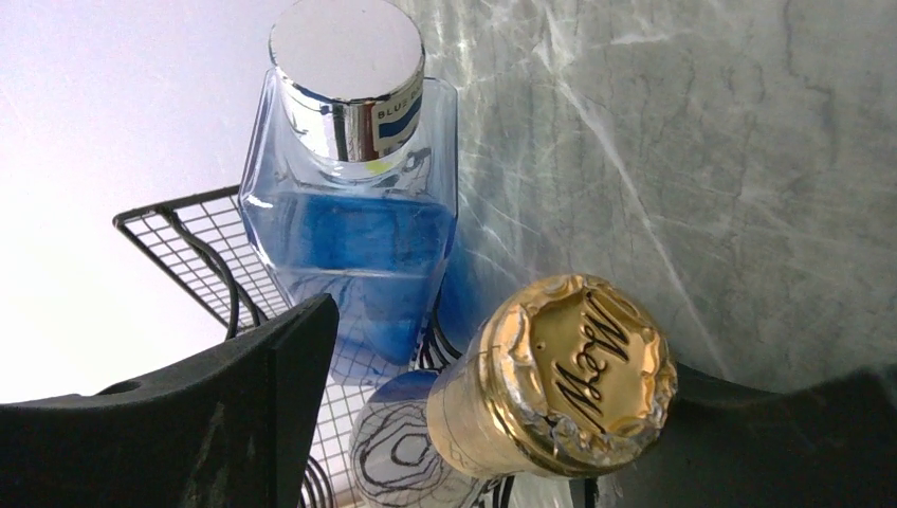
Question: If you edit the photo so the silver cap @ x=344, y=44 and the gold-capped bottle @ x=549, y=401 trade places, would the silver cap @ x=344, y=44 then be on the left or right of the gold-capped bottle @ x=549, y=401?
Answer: right

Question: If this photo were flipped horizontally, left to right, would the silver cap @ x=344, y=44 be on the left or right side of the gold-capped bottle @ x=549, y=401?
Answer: right

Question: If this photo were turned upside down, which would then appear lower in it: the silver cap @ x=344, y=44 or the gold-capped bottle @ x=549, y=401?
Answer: the silver cap

